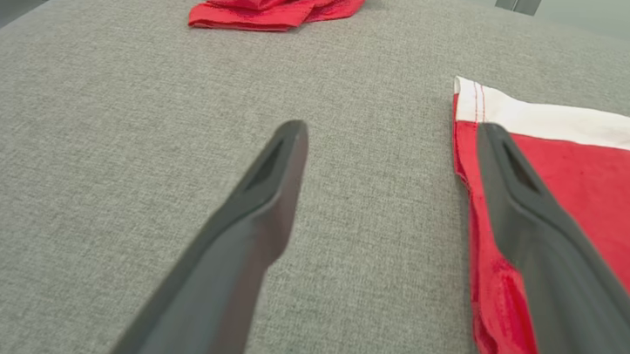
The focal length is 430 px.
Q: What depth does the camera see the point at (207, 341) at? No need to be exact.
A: 65 mm.
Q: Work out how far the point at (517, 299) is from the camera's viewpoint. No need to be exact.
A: 160 mm.
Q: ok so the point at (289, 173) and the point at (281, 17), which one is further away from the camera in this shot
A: The point at (281, 17).
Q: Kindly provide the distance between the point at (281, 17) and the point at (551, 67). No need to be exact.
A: 213 mm.
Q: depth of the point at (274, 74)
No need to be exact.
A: 269 mm.
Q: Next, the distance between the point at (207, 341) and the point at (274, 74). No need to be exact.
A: 222 mm.
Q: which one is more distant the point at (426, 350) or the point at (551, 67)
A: The point at (551, 67).
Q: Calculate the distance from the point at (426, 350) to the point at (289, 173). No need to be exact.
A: 119 mm.
